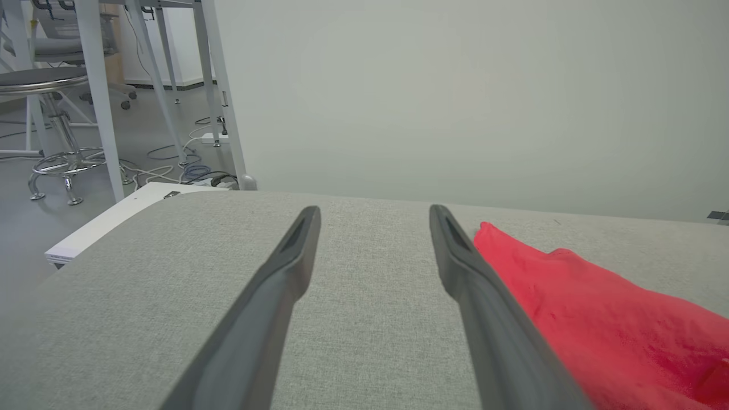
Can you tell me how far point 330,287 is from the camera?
272 millimetres

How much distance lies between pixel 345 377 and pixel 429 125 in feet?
1.638

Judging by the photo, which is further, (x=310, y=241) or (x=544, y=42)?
(x=544, y=42)

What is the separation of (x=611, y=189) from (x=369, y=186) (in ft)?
1.792

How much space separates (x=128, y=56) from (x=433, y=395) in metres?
3.412

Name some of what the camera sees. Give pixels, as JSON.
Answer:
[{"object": "stool", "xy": [52, 85]}]

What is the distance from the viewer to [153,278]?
280 millimetres

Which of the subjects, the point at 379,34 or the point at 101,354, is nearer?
the point at 101,354

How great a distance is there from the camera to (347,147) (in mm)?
640

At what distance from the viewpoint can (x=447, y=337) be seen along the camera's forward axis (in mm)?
231

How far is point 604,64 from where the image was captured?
0.477 meters

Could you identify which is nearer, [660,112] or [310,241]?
[310,241]

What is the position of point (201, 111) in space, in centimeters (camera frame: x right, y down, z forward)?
(-121.4, -63.7, 206.3)

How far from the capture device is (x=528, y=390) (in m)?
0.049

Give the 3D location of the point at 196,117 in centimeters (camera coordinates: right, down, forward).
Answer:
(-118.1, -56.0, 194.4)

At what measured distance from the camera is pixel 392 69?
53.6cm

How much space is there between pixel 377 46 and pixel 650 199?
2.273 ft

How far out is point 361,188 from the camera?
0.693 m
